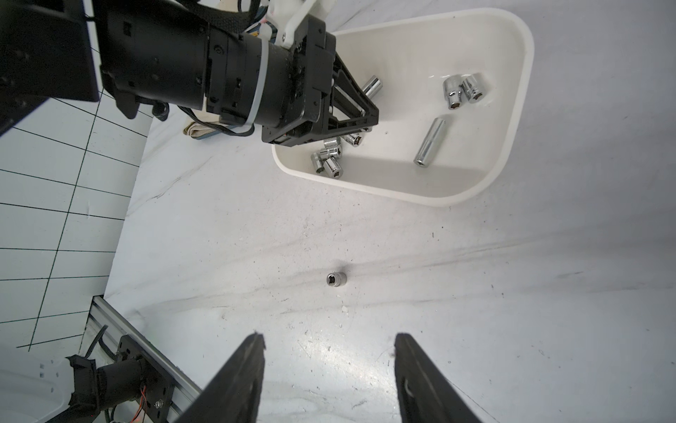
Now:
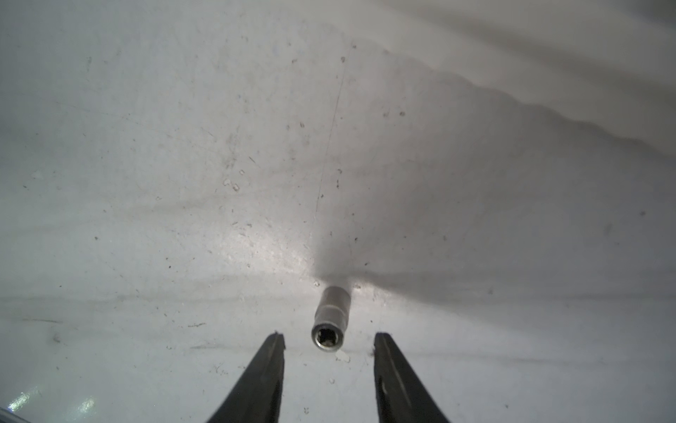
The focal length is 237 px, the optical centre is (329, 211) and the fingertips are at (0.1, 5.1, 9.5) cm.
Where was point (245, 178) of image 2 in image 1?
[310, 231]
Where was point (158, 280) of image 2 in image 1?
[273, 278]
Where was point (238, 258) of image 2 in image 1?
[305, 264]
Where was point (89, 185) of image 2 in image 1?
[257, 240]
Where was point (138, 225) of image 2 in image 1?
[271, 254]
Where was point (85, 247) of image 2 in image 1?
[248, 266]
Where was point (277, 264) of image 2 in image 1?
[319, 264]
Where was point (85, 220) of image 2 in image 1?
[252, 254]
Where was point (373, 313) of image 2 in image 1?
[355, 283]
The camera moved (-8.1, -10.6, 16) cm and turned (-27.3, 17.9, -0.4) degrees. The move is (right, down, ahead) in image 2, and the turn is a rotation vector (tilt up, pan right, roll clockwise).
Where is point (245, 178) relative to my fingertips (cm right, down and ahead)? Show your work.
In image 1: (310, 231)
Lens distortion: small
Corrected for the turn = (310, 231) rotated by (27.3, -17.9, 0.4) degrees = (225, 108)
Disparity in y = 108 - 178 = -70 px
Pixels from centre = 108 - 211 = -103 px
Depth = (focal length * move down - pixels from centre * move ahead) / disparity = (237 * (-10.6) - (-103) * 16) / (-70) = (-2512.2 - (-1648)) / (-70) = -864.2 / (-70) = 12.3 cm
Right of the camera = (x - centre x) * depth / focal length = (245 - 329) * 12.3 / 237 = -4.4 cm
Down from the camera = (y - centre y) * depth / focal length = (178 - 211) * 12.3 / 237 = -1.7 cm
From the fingertips = (right, down, depth) - fingertips = (-4.4, -1.7, 12.3) - (0.1, 5.1, 9.5) = (-4.5, -6.8, 2.8) cm
Is that point where the fingertips would close? no
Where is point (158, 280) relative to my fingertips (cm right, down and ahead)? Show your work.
In image 1: (273, 278)
Lens distortion: small
Corrected for the turn = (273, 278) rotated by (27.3, -17.9, 0.4) degrees = (186, 162)
Disparity in y = 162 - 280 = -118 px
Pixels from centre = 162 - 211 = -49 px
Depth = (focal length * move down - pixels from centre * move ahead) / disparity = (237 * (-10.6) - (-49) * 16) / (-118) = (-2512.2 - (-784)) / (-118) = -1728.2 / (-118) = 14.6 cm
Right of the camera ≈ -10.5 cm
Down from the camera ≈ 4.0 cm
From the fingertips = (right, down, depth) - fingertips = (-10.5, 4.0, 14.6) - (0.1, 5.1, 9.5) = (-10.6, -1.1, 5.1) cm
Is that point where the fingertips would close? no
